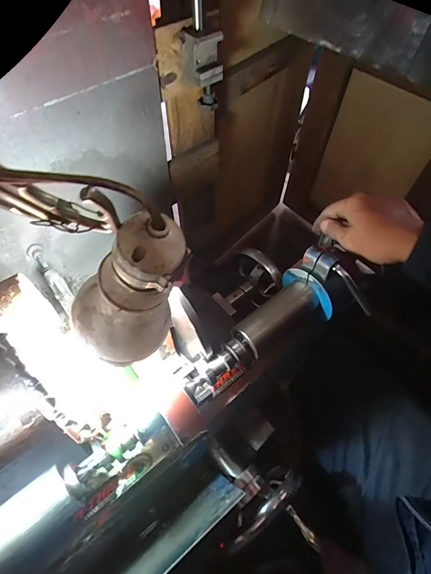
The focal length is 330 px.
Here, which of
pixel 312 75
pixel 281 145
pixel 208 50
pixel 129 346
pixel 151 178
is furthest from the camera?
pixel 281 145

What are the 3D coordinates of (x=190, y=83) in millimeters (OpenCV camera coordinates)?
(-42, -340, 557)

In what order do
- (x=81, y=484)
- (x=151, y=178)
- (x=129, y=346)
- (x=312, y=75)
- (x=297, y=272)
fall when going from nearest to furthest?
(x=129, y=346) → (x=81, y=484) → (x=297, y=272) → (x=151, y=178) → (x=312, y=75)

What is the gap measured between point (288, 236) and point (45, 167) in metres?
1.099

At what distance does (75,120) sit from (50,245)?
20.7 cm

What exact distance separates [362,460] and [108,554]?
374 millimetres

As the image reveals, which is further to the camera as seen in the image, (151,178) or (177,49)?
(151,178)

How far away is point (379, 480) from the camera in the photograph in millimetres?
466

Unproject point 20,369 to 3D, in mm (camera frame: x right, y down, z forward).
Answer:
(-142, 60, 244)

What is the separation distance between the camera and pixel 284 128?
48.09 inches

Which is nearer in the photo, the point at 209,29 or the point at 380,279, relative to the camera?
the point at 380,279

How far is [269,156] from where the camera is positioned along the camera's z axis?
1296 mm

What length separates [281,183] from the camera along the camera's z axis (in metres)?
1.455

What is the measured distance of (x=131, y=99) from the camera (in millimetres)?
499

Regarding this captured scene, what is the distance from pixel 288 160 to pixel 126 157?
37.14 inches

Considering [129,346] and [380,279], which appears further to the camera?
[380,279]

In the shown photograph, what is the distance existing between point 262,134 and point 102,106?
0.847 meters

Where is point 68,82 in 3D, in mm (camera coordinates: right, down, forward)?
(-190, -266, 433)

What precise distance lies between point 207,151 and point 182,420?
0.553 meters

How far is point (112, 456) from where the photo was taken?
12.75 inches

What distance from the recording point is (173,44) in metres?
0.509

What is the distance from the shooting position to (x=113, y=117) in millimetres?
500

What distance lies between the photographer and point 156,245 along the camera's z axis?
6.01 inches
